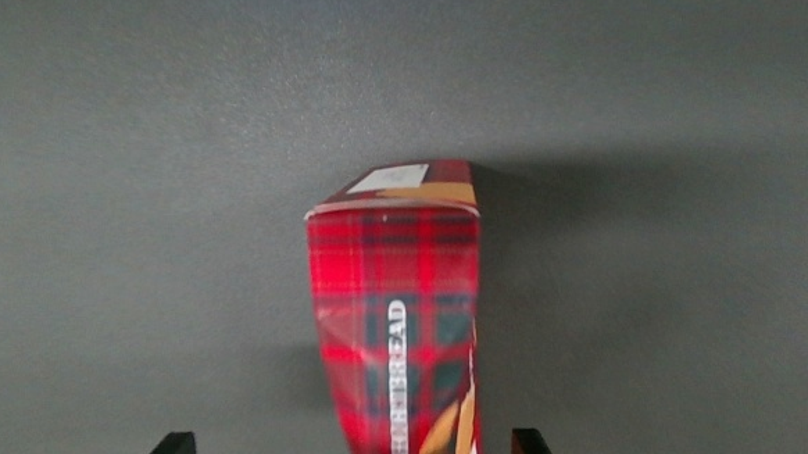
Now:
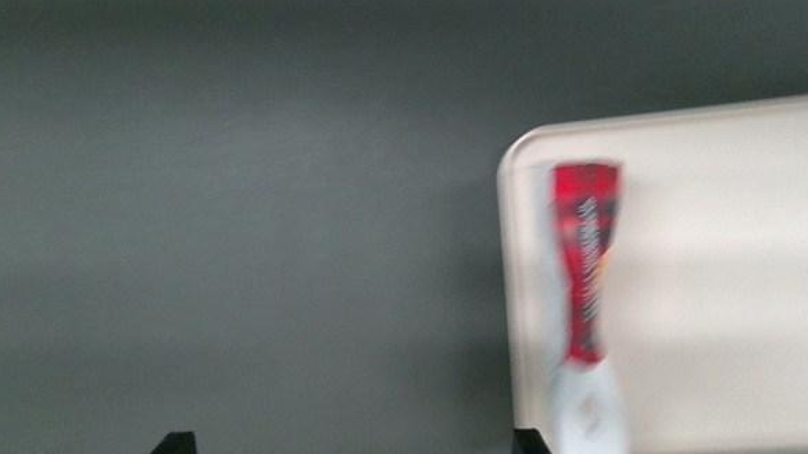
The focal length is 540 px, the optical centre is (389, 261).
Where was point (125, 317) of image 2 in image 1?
out of view
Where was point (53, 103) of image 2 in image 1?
[130, 70]
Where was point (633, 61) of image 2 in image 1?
out of view
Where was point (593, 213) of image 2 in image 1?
out of view
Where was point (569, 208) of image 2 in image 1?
out of view
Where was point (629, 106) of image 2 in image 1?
out of view
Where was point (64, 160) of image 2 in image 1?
[157, 182]
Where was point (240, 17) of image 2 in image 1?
out of view
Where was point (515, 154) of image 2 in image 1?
out of view
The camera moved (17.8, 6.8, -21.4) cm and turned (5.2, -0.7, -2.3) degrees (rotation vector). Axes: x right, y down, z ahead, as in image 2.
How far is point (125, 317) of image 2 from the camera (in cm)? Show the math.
In image 1: out of view, so can't triangulate
Depth ~ 46.9 cm
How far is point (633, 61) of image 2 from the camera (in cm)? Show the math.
In image 1: out of view, so can't triangulate
Depth ~ 39.9 cm
